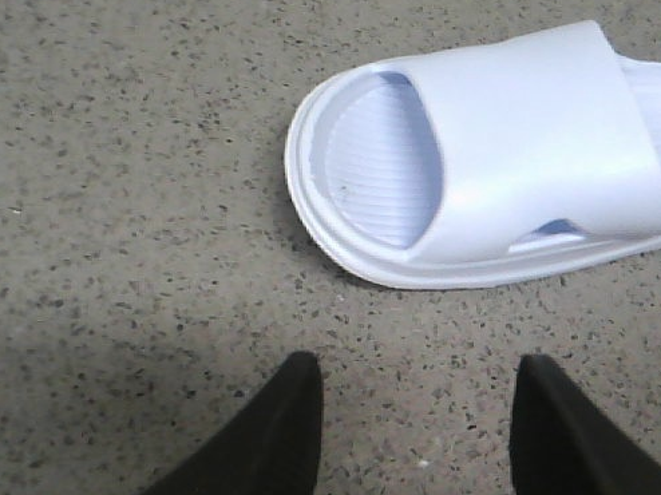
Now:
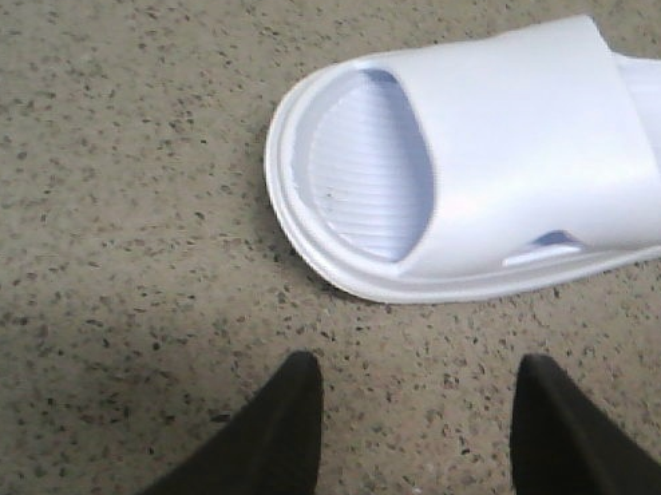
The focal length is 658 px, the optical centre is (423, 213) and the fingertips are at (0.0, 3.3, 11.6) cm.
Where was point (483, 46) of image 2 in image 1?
[494, 51]
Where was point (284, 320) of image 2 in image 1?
[300, 304]
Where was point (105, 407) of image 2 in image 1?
[130, 382]
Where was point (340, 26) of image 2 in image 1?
[359, 34]
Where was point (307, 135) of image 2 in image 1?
[324, 133]
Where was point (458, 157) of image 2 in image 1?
[466, 151]
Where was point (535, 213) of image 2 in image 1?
[539, 203]
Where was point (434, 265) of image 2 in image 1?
[442, 251]
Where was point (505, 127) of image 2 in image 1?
[511, 124]
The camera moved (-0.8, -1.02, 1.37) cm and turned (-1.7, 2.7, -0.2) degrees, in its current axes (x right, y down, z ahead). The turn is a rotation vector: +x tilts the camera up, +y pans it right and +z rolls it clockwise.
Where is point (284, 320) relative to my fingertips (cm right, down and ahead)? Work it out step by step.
In image 1: (300, 304)
Lens distortion: small
Corrected for the turn = (300, 304) rotated by (1.7, -2.7, 0.2) degrees = (268, 284)
Parallax in y = 284 - 320 = -36 px
Pixels from centre = 284 - 213 = 71 px
Depth = (focal length * move down - pixels from centre * move ahead) / parallax = (658 * (-1.02) - 71 * 1.37) / (-36) = (-671.16 - 97.27) / (-36) = -768.43 / (-36) = 21.3 cm
Right of the camera = (x - centre x) * depth / focal length = (284 - 423) * 21.3 / 658 = -4.5 cm
Down from the camera = (y - centre y) * depth / focal length = (320 - 213) * 21.3 / 658 = 3.5 cm
From the fingertips = (right, down, depth) - fingertips = (-4.5, 3.5, 21.3) - (0.0, 3.3, 11.6) = (-4.5, 0.2, 9.7) cm
If I closed now, would that point be between the fingertips? no
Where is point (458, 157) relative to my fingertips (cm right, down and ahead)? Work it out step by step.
In image 1: (466, 151)
Lens distortion: small
Corrected for the turn = (466, 151) rotated by (1.7, -2.7, 0.2) degrees = (435, 131)
Parallax in y = 131 - 157 = -26 px
Pixels from centre = 131 - 213 = -82 px
Depth = (focal length * move down - pixels from centre * move ahead) / parallax = (658 * (-1.02) - (-82) * 1.37) / (-26) = (-671.16 - (-112.34)) / (-26) = -558.82 / (-26) = 21.5 cm
Right of the camera = (x - centre x) * depth / focal length = (458 - 423) * 21.5 / 658 = 1.1 cm
Down from the camera = (y - centre y) * depth / focal length = (157 - 213) * 21.5 / 658 = -1.8 cm
From the fingertips = (right, down, depth) - fingertips = (1.1, -1.8, 21.5) - (0.0, 3.3, 11.6) = (1.1, -5.1, 9.9) cm
If I closed now, would that point be between the fingertips? no
